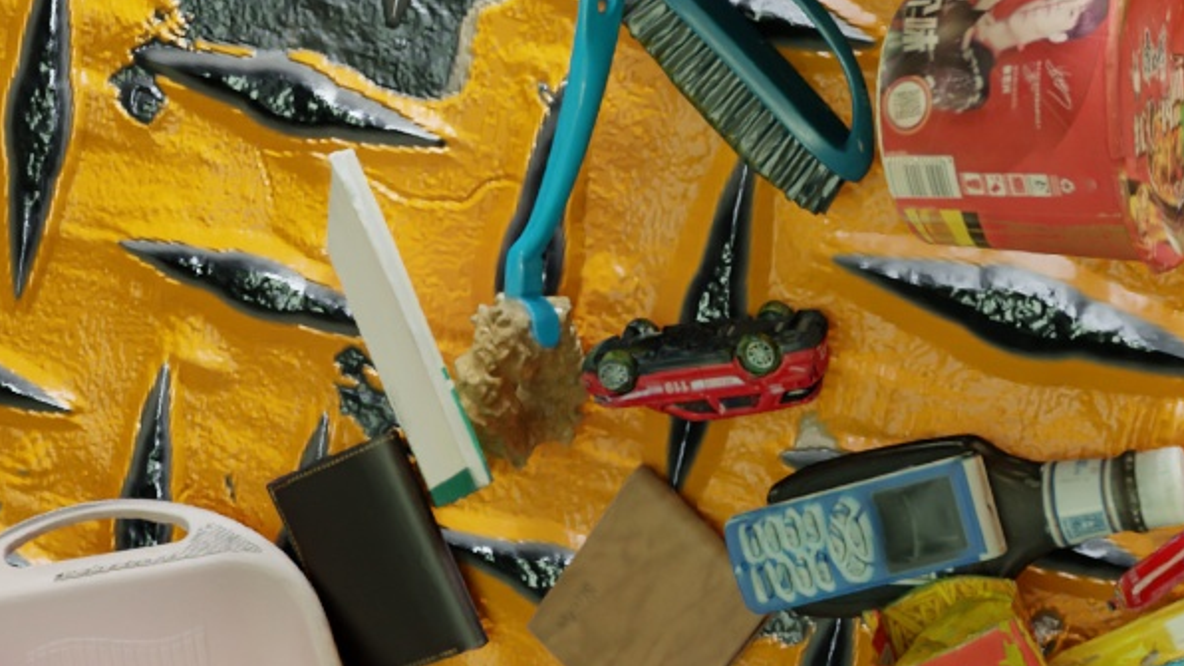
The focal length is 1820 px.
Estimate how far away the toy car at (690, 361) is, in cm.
86.7
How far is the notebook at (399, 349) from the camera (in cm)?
84.8
